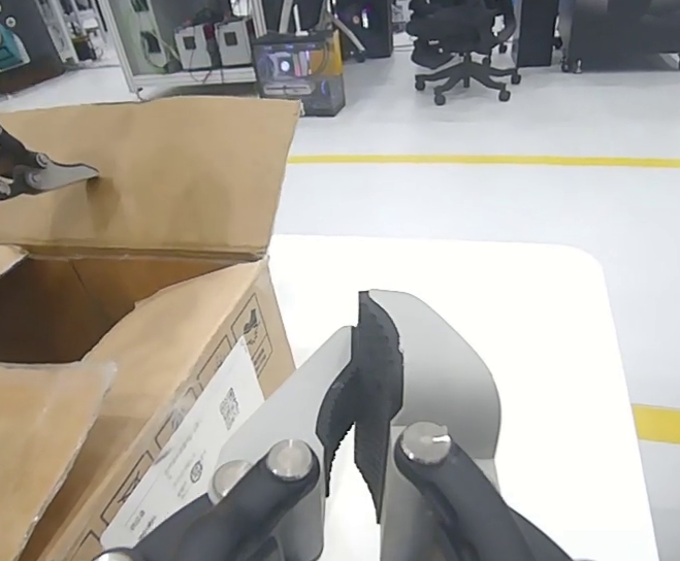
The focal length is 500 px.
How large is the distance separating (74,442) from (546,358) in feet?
1.20

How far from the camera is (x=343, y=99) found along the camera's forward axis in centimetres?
293.3

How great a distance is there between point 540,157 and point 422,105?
0.90 metres

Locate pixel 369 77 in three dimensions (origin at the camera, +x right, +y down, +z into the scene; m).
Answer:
(0.181, -1.336, 3.412)

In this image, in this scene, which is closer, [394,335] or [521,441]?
[394,335]

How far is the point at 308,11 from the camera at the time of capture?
10.201 feet

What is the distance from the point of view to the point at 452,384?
0.316 feet

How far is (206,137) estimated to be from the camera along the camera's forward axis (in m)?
0.32

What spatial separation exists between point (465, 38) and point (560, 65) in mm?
794

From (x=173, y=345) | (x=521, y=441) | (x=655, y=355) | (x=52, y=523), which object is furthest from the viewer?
(x=655, y=355)

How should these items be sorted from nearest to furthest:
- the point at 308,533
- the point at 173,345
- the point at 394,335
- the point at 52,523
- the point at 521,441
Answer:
the point at 308,533 < the point at 394,335 < the point at 52,523 < the point at 173,345 < the point at 521,441

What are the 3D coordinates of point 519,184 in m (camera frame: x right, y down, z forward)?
(0.713, -0.386, 2.007)

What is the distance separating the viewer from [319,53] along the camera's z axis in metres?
2.78

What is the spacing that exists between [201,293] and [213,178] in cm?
7.2

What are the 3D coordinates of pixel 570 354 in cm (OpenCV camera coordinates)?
(20.0, 6.5, 42.0)

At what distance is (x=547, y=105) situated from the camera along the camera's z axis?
262.3 cm

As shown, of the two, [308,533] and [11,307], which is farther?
[11,307]

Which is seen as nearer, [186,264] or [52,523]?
[52,523]

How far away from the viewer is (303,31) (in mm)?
3057

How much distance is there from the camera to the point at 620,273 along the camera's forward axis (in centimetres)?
146.7

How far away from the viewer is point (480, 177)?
208.2 centimetres

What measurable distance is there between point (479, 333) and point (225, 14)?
3.63 meters

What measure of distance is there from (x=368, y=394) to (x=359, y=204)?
1.96 metres
